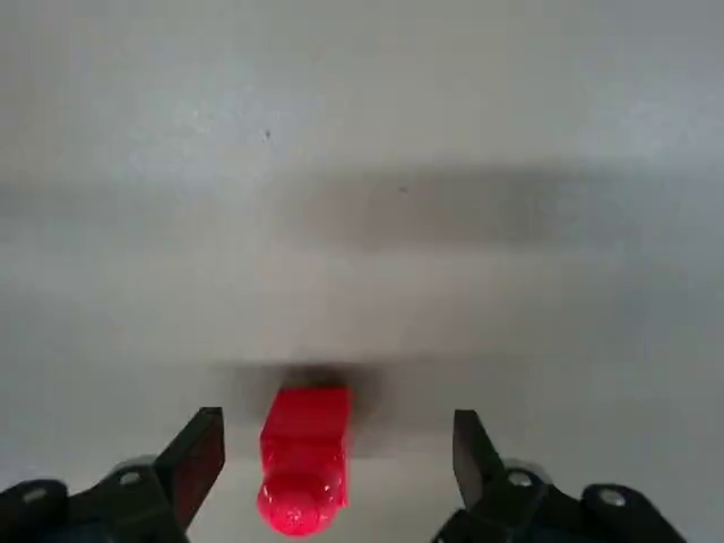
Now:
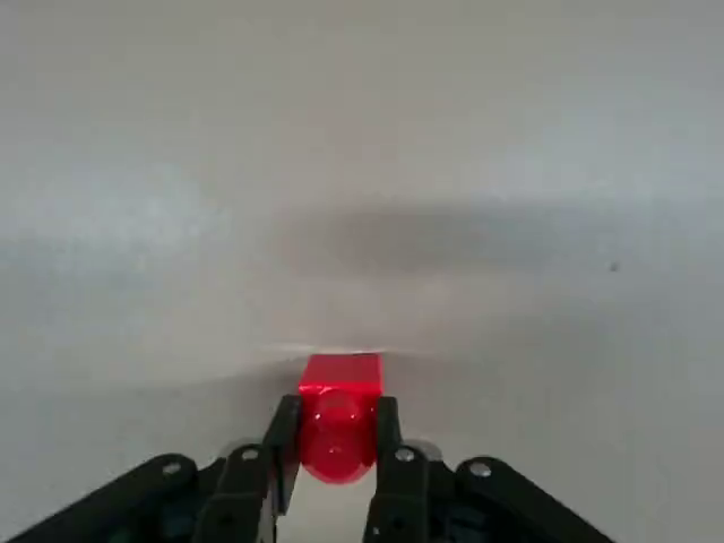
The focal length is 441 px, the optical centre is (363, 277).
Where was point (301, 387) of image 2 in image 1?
moved
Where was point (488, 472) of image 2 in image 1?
on the gripper
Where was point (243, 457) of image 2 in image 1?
on the gripper
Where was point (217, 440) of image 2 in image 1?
[564, 169]
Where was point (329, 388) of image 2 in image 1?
moved
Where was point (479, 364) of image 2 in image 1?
out of view
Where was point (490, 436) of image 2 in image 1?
out of view
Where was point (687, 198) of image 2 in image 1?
out of view
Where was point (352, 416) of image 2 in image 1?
moved
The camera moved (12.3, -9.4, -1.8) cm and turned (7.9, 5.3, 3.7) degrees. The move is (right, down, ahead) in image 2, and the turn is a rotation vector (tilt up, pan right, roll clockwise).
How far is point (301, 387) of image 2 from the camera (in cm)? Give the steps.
In image 1: it moved, so can't triangulate
Depth by eye ≈ 15.4 cm
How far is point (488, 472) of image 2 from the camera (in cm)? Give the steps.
In image 1: it moves with the camera, so can't triangulate
Depth by eye ≈ 10.0 cm
